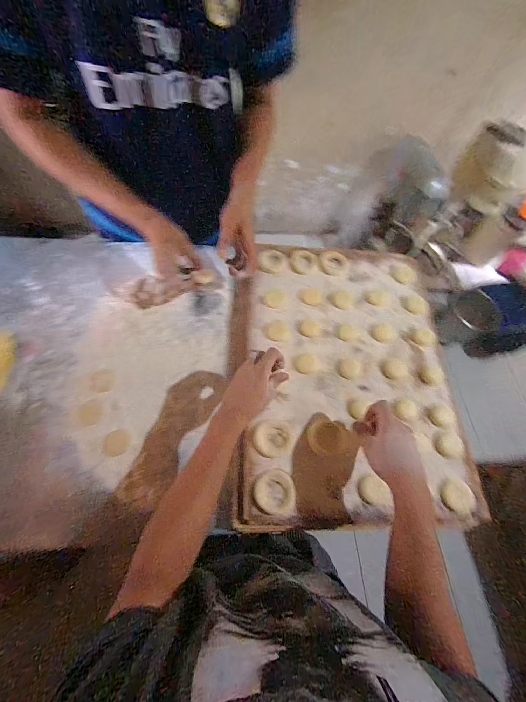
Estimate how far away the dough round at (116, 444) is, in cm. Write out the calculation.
Edge pixels: (103, 442), (130, 442)
Physical span ~ 5.0 cm
Span in the image = 130 - 103 = 27 px
Focal length ~ 280 px
Distance = focal length * physical span / span in the image = 280 * 5.0 / 27 = 51.9 cm
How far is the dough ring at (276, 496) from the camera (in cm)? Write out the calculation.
Edge pixels: (274, 469), (274, 516)
Physical span ~ 7.7 cm
Span in the image = 516 - 469 = 47 px
Distance = focal length * physical span / span in the image = 280 * 7.7 / 47 = 45.9 cm
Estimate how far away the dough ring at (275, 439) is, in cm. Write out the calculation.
Edge pixels: (251, 437), (293, 437)
Physical span ~ 7.5 cm
Span in the image = 293 - 251 = 42 px
Distance = focal length * physical span / span in the image = 280 * 7.5 / 42 = 50.0 cm
